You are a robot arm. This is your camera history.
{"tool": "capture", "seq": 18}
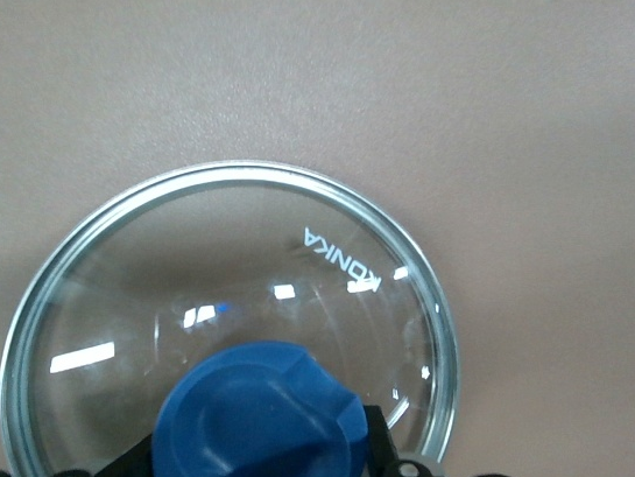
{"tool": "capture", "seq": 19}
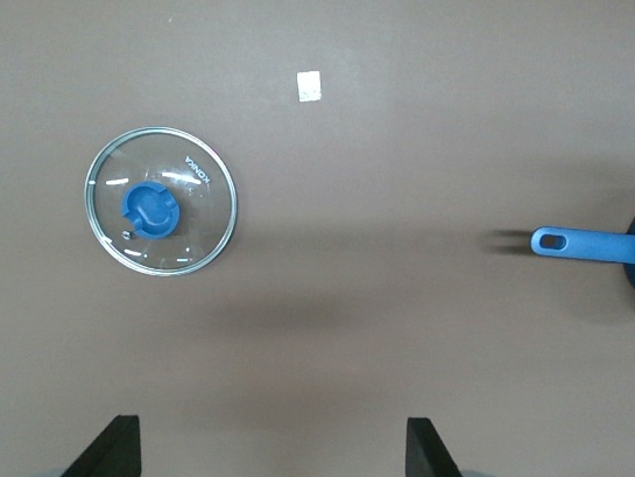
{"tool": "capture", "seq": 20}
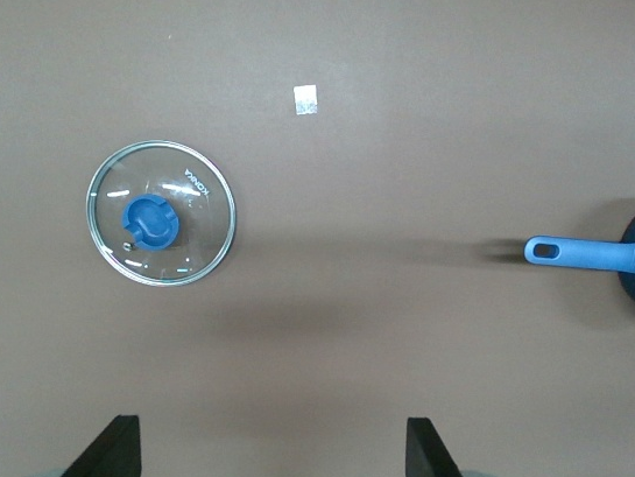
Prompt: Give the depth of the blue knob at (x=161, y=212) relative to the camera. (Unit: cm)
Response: 50.2 centimeters

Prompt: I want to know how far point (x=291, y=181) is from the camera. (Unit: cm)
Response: 54.2 centimeters

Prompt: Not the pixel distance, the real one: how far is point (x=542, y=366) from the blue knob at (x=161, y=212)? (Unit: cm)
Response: 53.4 centimeters

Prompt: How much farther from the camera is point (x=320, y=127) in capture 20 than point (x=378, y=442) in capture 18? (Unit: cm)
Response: 40.3 centimeters

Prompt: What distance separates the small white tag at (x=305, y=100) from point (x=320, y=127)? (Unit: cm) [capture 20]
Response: 3.5 centimeters

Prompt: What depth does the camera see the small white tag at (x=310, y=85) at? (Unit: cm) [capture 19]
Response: 51.4 centimeters

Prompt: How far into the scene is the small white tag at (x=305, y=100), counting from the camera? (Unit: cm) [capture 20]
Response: 52.4 centimeters

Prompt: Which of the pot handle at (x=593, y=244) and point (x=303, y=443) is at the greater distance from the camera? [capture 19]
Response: Point (x=303, y=443)

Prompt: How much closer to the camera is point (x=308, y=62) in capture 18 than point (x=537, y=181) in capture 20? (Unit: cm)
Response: 37.9 centimeters

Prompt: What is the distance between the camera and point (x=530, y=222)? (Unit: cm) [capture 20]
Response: 57.0 centimeters

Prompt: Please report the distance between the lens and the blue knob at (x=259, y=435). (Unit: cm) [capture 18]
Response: 11.2 centimeters

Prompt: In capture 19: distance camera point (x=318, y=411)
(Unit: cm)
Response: 60.5 centimeters

